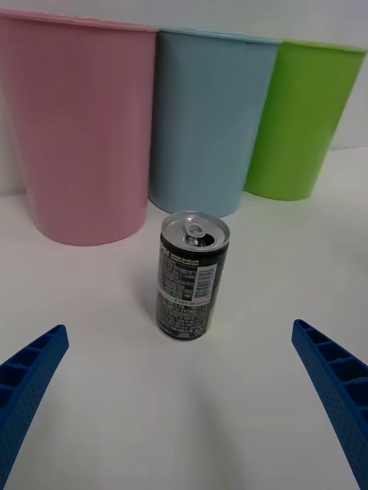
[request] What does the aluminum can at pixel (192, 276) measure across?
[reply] Roughly 4.9 cm.
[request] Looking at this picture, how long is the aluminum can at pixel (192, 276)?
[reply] close to 11.2 cm
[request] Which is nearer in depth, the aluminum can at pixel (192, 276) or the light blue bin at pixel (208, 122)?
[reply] The closer one is the aluminum can.
